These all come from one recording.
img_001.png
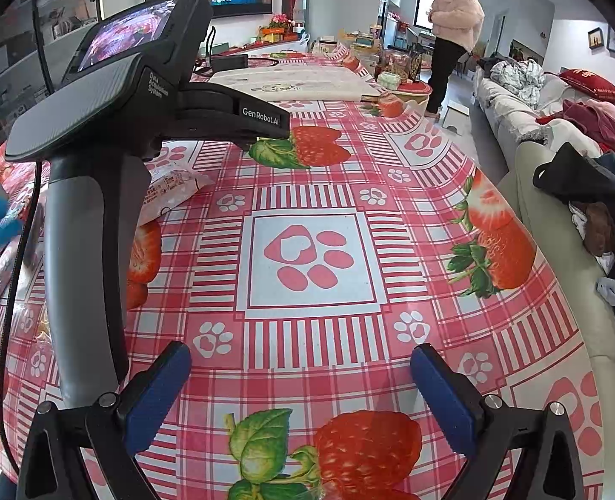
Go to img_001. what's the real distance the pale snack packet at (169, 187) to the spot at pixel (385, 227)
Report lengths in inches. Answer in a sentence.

Taking depth into account, the pale snack packet at (169, 187) and the spot at pixel (385, 227) are 5.6 inches apart.

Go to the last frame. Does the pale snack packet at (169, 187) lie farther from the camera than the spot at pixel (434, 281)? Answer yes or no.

Yes.

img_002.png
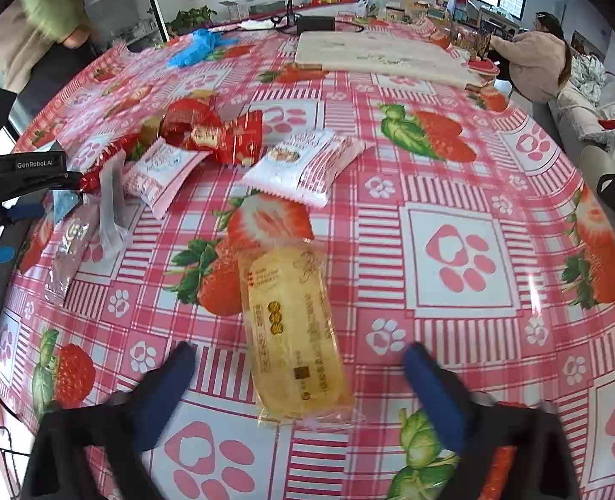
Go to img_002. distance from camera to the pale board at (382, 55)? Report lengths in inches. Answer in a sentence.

The camera is separated from the pale board at (382, 55) by 10.6 inches.

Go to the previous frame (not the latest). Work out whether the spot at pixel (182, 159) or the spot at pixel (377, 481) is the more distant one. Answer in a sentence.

When the spot at pixel (182, 159) and the spot at pixel (377, 481) are compared by camera distance, the farther is the spot at pixel (182, 159).

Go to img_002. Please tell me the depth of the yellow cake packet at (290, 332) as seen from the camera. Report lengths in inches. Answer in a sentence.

The z-distance from the camera to the yellow cake packet at (290, 332) is 4.2 inches.

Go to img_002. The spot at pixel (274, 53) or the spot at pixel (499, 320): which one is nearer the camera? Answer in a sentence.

From the camera's viewpoint, the closer of the spot at pixel (274, 53) and the spot at pixel (499, 320) is the spot at pixel (499, 320).

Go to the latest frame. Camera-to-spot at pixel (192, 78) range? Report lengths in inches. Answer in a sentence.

Measured from the camera, the spot at pixel (192, 78) is 11.2 inches away.

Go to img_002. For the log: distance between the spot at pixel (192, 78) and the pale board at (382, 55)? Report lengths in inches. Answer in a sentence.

Measured in 3D, the distance from the spot at pixel (192, 78) to the pale board at (382, 55) is 10.2 inches.

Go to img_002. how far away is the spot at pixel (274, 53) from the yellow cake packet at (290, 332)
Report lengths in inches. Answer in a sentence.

The distance of the yellow cake packet at (290, 332) from the spot at pixel (274, 53) is about 15.1 inches.

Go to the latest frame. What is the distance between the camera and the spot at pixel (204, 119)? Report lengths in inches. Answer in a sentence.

The depth at the spot at pixel (204, 119) is 6.7 inches.

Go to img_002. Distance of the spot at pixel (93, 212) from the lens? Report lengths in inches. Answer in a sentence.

The camera is separated from the spot at pixel (93, 212) by 6.3 inches.

